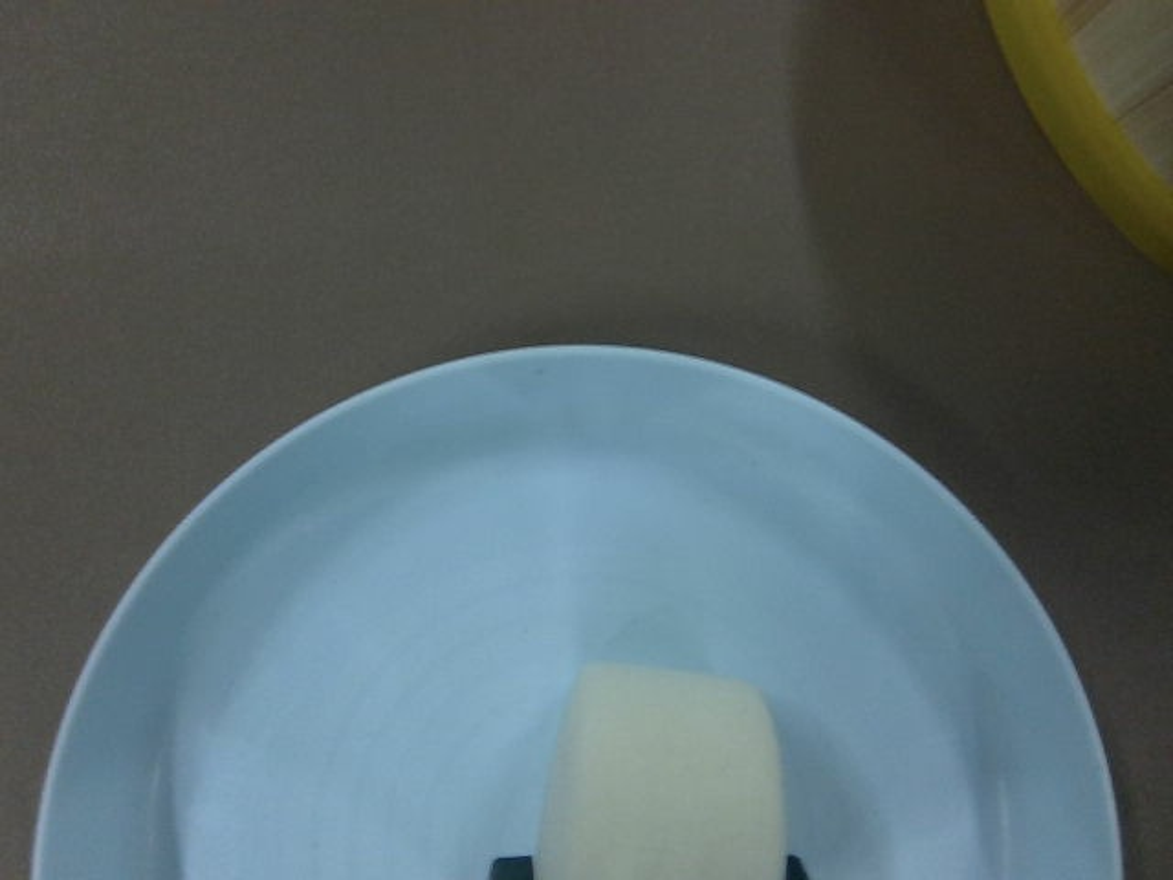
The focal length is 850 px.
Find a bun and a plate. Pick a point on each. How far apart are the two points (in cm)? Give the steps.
Bun: at (664, 770), depth ~ 13.1 cm
Plate: at (548, 530), depth ~ 16.8 cm
Gap across the image ~ 3.8 cm
Depth gap = 16.8 - 13.1 = 3.7 cm
Total distance = sqrt(gap across the image**2 + depth gap**2) = sqrt(3.8**2 + 3.7**2) = 5.3 cm
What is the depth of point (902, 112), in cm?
17.7
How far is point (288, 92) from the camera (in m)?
0.18
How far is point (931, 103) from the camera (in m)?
0.18
